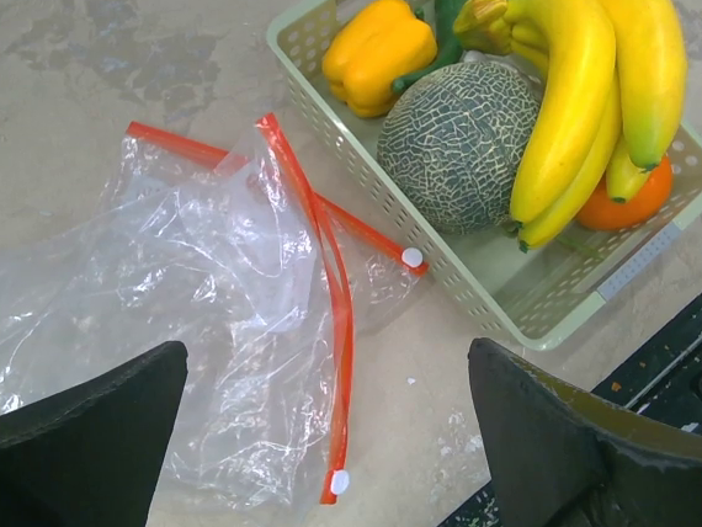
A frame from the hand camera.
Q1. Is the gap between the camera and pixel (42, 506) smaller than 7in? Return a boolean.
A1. true

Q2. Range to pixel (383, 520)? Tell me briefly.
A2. Close to 14.0in.

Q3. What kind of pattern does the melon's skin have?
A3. a pale net-like pattern

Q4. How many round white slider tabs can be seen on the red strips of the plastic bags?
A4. There are two white slider tabs.

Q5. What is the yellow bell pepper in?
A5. a pale green basket

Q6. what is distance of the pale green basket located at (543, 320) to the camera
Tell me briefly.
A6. Maybe 13.3in.

